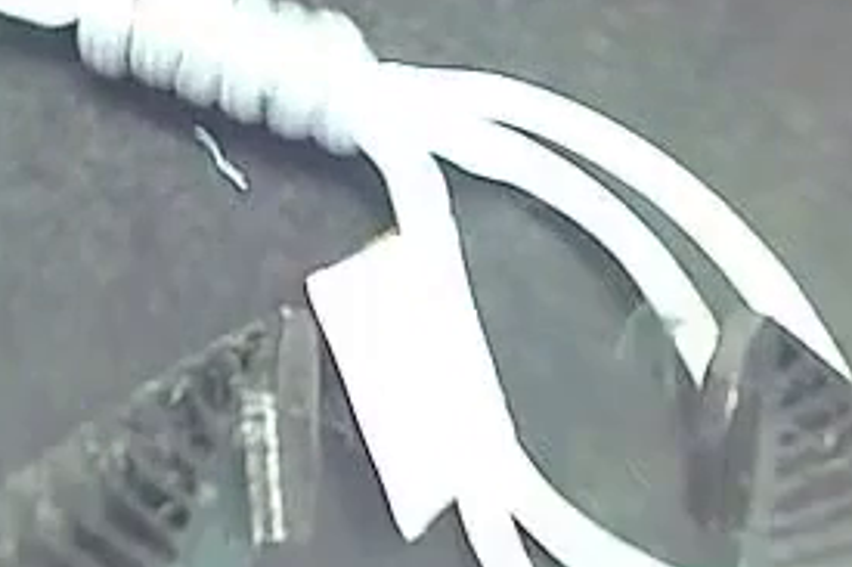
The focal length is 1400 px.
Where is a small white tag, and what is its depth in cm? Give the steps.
Location: (422, 432)
Endpoints: (368, 248), (461, 488)
Apparent size = √((461 - 368)² + (488 - 248)²) = 257 px
True size ≈ 3.4 cm
Distance from the camera = focal length × true size / apparent size = 1400 × 3.4 / 257 = 18.5 cm
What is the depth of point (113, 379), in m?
0.172
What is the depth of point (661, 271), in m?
0.189
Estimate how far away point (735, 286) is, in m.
0.191
